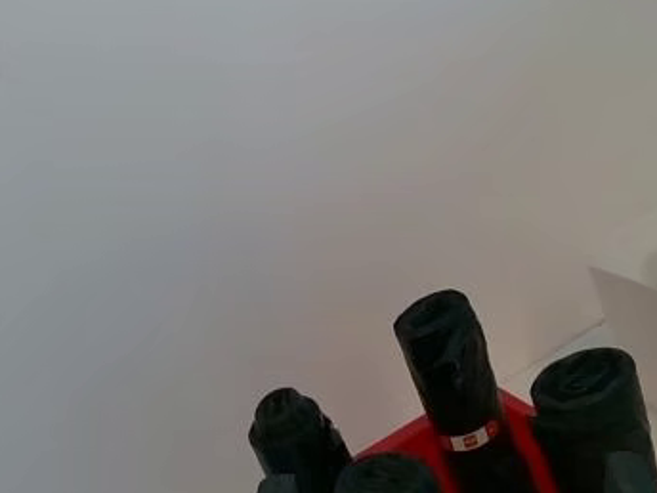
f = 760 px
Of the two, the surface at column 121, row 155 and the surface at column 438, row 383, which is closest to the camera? the surface at column 438, row 383
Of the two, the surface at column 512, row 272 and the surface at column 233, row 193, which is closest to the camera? the surface at column 233, row 193
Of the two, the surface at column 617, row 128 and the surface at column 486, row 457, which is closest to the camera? the surface at column 486, row 457
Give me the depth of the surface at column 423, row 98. approximately 55.2 cm
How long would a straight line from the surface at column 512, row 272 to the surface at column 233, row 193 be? approximately 24.2 cm
